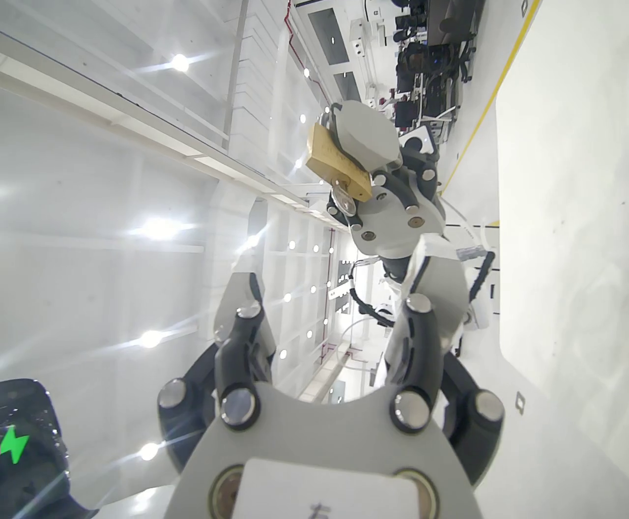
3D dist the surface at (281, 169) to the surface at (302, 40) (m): 2.70
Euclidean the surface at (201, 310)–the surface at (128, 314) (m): 0.98
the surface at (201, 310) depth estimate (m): 3.52
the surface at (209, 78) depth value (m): 3.40
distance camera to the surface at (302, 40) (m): 4.68
